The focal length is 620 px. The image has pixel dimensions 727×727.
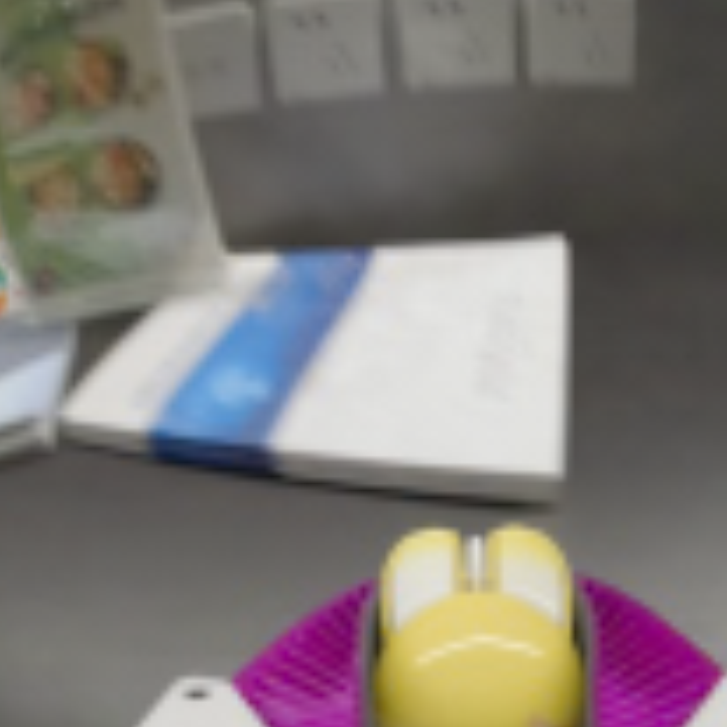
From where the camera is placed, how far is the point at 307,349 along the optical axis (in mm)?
380

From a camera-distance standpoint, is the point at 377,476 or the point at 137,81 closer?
the point at 377,476

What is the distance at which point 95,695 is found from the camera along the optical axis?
221mm

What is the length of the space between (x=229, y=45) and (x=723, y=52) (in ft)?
1.366

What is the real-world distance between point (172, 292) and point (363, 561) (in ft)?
0.984

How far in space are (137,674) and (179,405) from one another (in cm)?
16.1

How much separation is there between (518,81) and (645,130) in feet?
0.395

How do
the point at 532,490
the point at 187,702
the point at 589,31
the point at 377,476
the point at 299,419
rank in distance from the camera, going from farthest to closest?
the point at 589,31 → the point at 299,419 → the point at 377,476 → the point at 532,490 → the point at 187,702

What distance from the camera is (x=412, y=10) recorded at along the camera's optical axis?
425mm

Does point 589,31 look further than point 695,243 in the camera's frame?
No

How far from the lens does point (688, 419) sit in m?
0.313

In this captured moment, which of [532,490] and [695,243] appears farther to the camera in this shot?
[695,243]

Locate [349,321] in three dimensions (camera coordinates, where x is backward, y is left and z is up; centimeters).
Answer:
(-40.1, 1.0, 2.7)

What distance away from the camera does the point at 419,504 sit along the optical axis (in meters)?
0.296

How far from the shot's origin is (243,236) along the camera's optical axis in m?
0.541

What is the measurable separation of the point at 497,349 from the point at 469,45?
258mm

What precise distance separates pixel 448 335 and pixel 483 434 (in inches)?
3.58

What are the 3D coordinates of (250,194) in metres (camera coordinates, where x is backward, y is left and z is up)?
(-0.519, 0.101, 0.146)

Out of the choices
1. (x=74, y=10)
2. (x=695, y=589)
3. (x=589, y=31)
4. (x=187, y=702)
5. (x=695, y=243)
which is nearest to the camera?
(x=187, y=702)

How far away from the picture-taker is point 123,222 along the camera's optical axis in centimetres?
45.9

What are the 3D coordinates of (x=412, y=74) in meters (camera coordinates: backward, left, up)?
(-0.454, -0.033, 0.230)

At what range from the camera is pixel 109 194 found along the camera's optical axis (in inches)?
17.55

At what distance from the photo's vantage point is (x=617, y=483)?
0.934ft
